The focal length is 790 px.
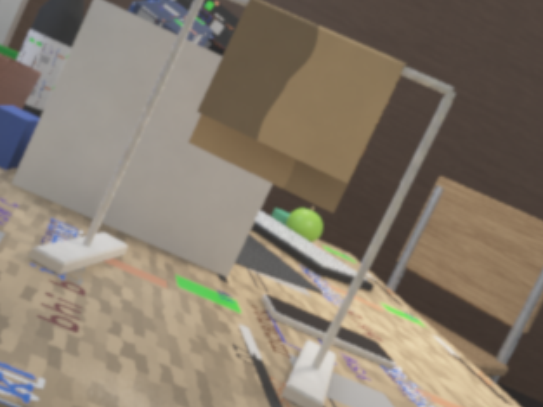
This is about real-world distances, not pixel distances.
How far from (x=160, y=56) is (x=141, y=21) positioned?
42 millimetres

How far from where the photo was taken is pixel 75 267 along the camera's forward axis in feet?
2.104

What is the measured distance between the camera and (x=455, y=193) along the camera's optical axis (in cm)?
236.8

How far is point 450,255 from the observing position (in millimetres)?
2342

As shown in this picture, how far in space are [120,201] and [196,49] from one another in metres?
0.186

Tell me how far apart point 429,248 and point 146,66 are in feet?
5.524

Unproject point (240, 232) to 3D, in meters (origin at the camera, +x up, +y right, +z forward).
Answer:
(-0.033, -0.035, 0.883)

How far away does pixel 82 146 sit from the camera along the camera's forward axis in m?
0.835

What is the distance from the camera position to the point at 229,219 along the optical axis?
87.8 centimetres

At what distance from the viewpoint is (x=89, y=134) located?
0.834 m

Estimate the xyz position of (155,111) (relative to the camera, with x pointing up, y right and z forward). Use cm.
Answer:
(10.0, -12.6, 84.2)

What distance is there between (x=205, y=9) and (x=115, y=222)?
1.110 feet

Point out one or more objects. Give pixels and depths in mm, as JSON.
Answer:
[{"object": "keyboard", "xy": [306, 251], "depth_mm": 1253}, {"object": "bottle", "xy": [56, 33], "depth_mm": 1200}, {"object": "block", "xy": [7, 137], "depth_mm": 885}]

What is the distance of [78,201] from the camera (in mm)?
846

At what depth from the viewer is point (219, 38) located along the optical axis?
3.353 feet
